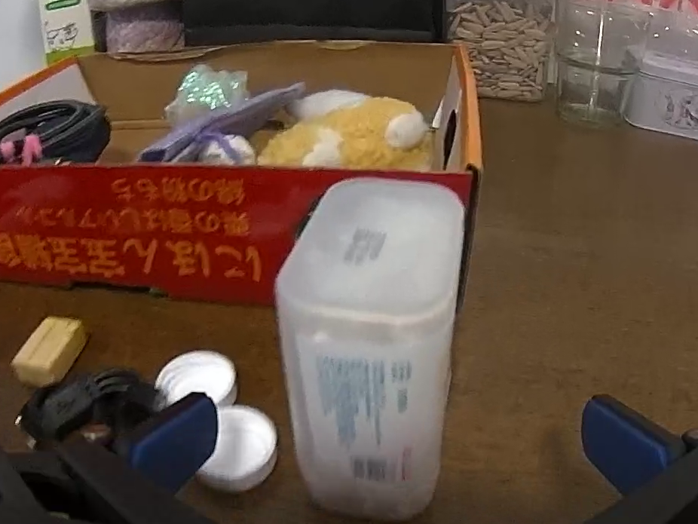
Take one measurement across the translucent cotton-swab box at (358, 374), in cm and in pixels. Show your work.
True span ≈ 10.0 cm
Opposite edges: (345, 514), (377, 178)
Span in the image = sqrt((377 - 345)^2 + (514 - 178)^2) = 338 px
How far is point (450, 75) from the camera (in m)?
0.390
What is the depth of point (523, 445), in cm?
18.7
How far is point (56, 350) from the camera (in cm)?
19.7
